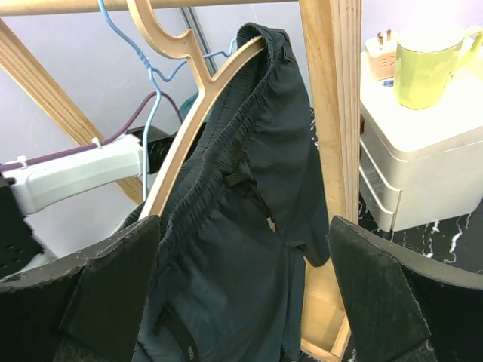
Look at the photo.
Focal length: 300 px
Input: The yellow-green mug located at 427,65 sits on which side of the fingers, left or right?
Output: Right
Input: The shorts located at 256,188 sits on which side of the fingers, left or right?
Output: Right
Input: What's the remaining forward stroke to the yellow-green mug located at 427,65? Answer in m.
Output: 0.315 meters
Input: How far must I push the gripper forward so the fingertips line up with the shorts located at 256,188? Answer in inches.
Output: 4.8 inches
